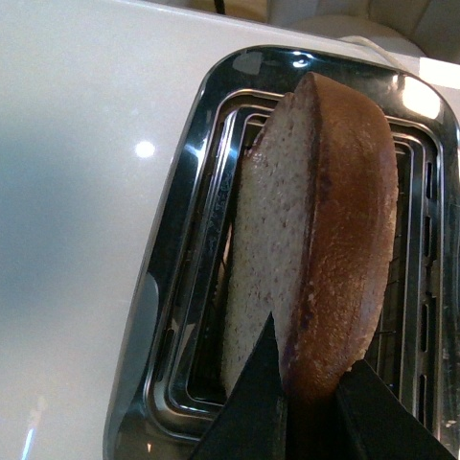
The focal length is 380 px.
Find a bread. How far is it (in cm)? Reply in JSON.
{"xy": [315, 227], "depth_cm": 7.1}
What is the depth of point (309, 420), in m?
0.071
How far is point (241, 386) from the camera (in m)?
0.070
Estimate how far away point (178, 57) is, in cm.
44.8
